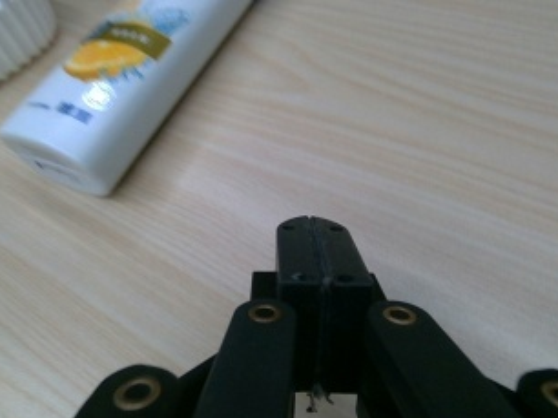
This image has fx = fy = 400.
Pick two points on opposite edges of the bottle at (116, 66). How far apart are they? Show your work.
Actual size ≈ 4.5 cm
Edge pixels: (84, 42), (172, 107)
Size in pixels = sqrt((172 - 84)^2 + (107 - 42)^2) = 109 px
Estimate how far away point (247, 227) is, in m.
0.155
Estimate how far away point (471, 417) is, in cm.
4.8
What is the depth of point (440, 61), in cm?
18.7
